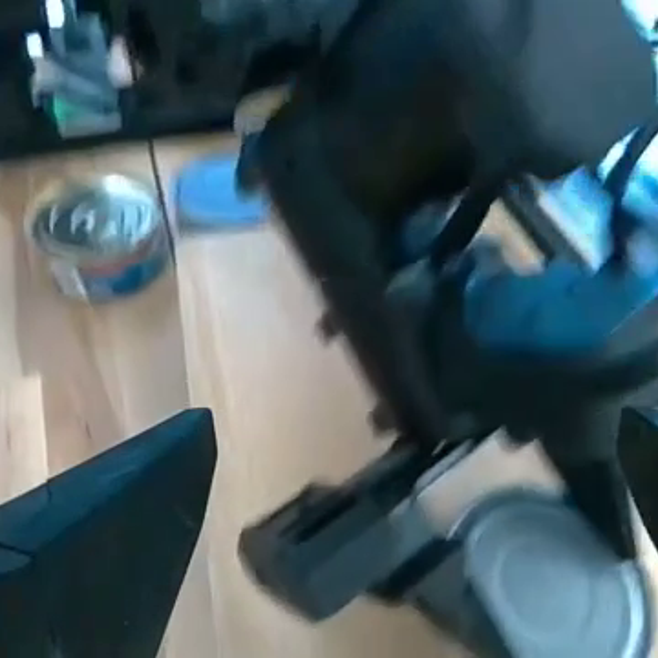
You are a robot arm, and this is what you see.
(1) Find the true width of the tin at column 99, row 220. [cm] Reply in plain English.
Solution: The tin at column 99, row 220 measures 8.0 centimetres across.
(2) In this picture, how far from the camera is the tin at column 99, row 220? [cm] Reply in plain English.
Solution: The tin at column 99, row 220 has a depth from the camera of 39.7 centimetres.
